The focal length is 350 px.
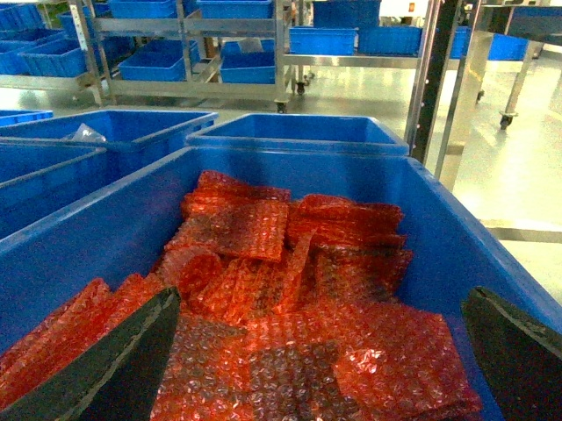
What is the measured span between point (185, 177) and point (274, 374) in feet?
1.14

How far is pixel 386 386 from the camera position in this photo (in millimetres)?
221

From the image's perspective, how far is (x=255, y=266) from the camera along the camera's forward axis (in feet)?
1.27

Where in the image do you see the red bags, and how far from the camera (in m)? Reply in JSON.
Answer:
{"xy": [290, 290], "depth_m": 0.325}

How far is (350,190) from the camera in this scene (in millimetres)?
543

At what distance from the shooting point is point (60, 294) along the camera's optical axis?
279mm

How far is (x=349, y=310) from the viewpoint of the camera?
0.28 metres

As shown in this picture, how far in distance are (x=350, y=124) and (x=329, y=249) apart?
60.8cm

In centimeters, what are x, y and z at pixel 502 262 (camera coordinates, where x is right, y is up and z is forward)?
(14.7, -3.0, 23.7)

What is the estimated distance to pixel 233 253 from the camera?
387 mm

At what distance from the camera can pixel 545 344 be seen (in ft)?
0.25

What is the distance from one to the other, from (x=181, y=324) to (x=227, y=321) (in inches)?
1.48

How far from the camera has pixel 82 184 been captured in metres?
0.50

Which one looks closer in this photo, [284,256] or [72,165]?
[284,256]

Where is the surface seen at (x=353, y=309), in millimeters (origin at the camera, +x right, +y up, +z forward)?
(54, -74, 285)

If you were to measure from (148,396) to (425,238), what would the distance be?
0.35 m

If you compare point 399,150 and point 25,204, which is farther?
point 399,150

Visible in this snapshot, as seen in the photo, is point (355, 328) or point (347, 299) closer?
point (355, 328)
